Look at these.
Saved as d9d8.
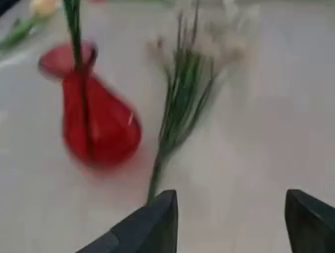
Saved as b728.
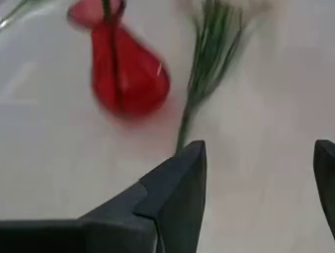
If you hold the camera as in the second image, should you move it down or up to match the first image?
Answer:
up
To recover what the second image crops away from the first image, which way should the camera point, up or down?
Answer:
up
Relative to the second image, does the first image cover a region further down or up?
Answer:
up
